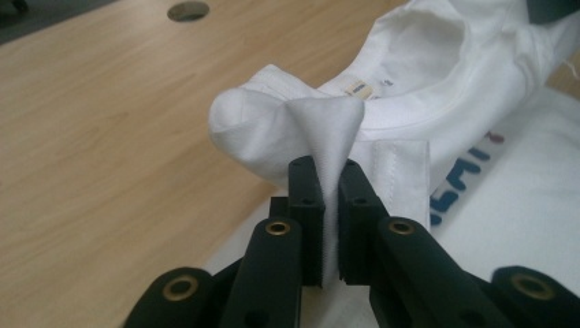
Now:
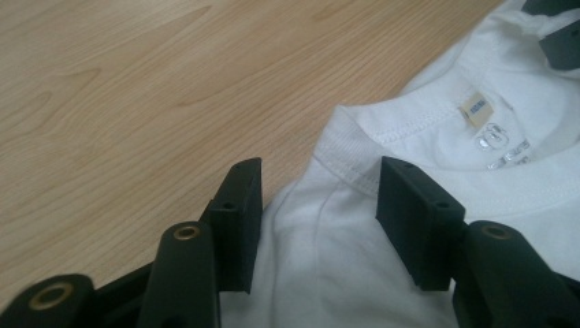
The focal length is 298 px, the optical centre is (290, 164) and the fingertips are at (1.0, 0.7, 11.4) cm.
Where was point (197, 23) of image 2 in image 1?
[187, 84]
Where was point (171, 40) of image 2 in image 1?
[171, 94]
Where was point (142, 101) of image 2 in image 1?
[153, 131]
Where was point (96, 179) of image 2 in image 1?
[126, 174]
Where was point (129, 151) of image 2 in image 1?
[144, 158]
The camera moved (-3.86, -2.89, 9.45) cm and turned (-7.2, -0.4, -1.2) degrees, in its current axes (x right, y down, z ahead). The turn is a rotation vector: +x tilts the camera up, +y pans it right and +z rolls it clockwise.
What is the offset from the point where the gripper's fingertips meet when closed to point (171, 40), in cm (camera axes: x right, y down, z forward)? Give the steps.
In image 1: (171, 94)
Lens distortion: small, but the shift is too small to rely on once the turn is undone
Depth ≈ 16.4 cm
Right of the camera = (x − centre x) × depth / focal length = (171 − 290) × 16.4 / 298 = -6.5 cm
Down from the camera = (y − centre y) × depth / focal length = (40 − 164) × 16.4 / 298 = -6.8 cm
From the fingertips = (right, down, depth) − fingertips = (-6.5, -6.8, 16.4) − (1.0, 0.7, 11.4) = (-7.5, -7.5, 5.0) cm
Is that point where the fingertips would close? no
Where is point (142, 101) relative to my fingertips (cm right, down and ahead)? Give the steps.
In image 1: (153, 131)
Lens distortion: small, but the shift is too small to rely on once the turn is undone
Depth ≈ 14.4 cm
Right of the camera = (x − centre x) × depth / focal length = (142 − 290) × 14.4 / 298 = -7.2 cm
Down from the camera = (y − centre y) × depth / focal length = (101 − 164) × 14.4 / 298 = -3.0 cm
From the fingertips = (right, down, depth) − fingertips = (-7.2, -3.0, 14.4) − (1.0, 0.7, 11.4) = (-8.2, -3.7, 3.0) cm
Is that point where the fingertips would close? no
